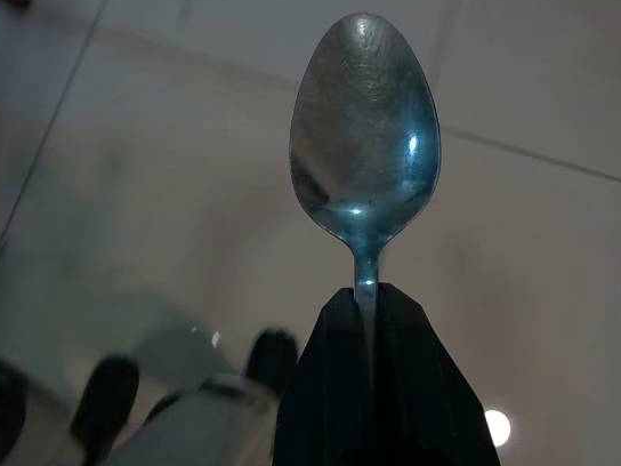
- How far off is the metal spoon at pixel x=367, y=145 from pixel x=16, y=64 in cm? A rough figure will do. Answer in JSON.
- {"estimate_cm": 99}
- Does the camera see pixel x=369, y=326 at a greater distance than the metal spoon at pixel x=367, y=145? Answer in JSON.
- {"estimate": false}
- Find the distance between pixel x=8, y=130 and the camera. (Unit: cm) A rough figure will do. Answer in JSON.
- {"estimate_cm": 86}
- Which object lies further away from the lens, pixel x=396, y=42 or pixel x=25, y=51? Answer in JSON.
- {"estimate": "pixel x=25, y=51"}
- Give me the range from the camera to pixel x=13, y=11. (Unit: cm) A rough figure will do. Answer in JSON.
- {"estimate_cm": 89}
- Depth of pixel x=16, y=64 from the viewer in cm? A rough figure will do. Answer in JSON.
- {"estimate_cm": 87}
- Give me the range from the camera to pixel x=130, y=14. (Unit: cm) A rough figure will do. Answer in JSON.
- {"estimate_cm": 87}
